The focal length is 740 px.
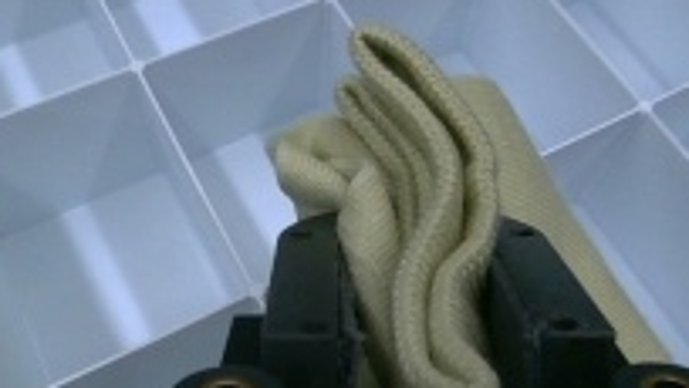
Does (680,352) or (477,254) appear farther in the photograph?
(680,352)

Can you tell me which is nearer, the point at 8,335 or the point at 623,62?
the point at 8,335

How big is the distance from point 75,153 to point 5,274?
1.68 inches

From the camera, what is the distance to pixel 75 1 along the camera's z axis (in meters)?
0.265

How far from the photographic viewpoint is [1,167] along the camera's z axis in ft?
0.669

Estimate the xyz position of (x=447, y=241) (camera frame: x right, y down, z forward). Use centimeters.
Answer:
(1.2, 0.6, 8.8)

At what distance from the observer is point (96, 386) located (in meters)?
0.167

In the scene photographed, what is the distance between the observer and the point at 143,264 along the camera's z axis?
229mm

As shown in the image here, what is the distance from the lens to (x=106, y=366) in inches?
6.35

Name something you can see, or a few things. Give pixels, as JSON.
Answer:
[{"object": "folded beige sock", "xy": [427, 207]}]

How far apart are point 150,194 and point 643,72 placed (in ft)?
0.606

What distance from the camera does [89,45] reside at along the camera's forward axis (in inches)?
10.55

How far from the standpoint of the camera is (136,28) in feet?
0.898

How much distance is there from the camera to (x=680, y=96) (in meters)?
0.213

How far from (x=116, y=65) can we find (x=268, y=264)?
3.03 inches

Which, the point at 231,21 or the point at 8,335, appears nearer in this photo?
the point at 8,335

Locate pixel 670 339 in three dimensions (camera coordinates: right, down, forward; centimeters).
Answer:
(10.1, 4.5, 22.6)

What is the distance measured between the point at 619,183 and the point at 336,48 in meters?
0.097
